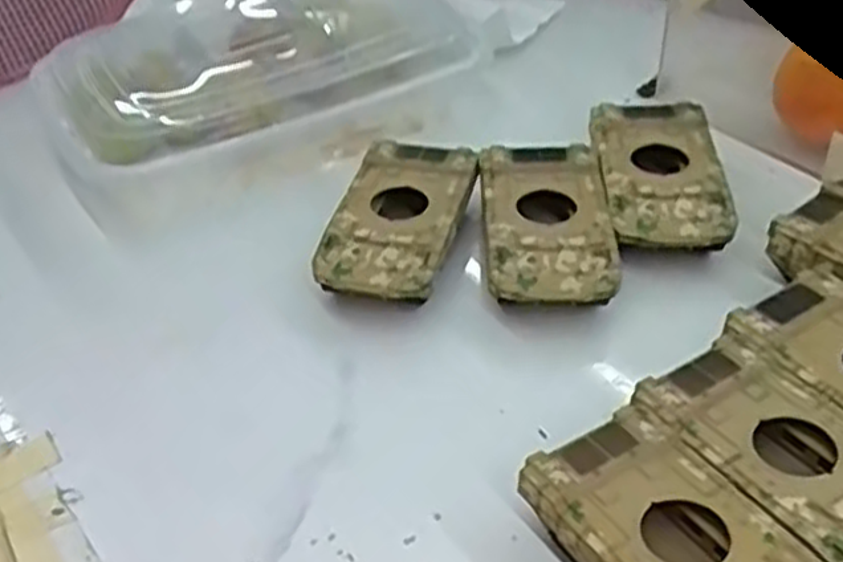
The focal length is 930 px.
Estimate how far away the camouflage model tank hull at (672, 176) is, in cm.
40.9
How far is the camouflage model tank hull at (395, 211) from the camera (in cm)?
39.9
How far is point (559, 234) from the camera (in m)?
0.377
